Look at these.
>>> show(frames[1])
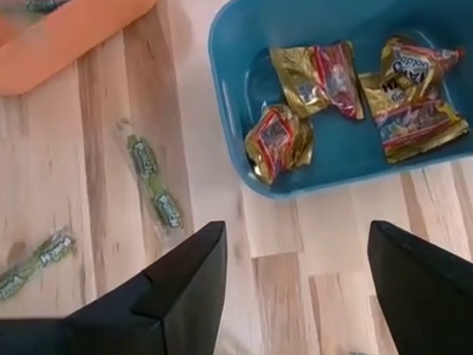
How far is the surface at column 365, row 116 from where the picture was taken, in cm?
32.8 centimetres

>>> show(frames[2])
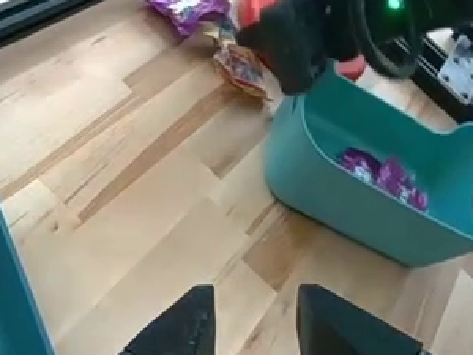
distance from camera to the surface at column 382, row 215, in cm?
39.6 centimetres

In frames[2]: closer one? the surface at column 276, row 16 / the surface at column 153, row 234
The surface at column 276, row 16

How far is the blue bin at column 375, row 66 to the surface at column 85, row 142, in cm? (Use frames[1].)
26.3 centimetres

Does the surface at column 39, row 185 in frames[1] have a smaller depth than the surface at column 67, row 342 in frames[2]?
Nope

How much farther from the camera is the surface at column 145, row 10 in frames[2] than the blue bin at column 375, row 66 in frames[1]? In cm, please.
14.6 centimetres

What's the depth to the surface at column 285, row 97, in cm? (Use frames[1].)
32.9 centimetres

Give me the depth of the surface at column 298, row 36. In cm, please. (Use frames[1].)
32.8 centimetres

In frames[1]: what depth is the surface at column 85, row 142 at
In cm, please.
35.9 centimetres

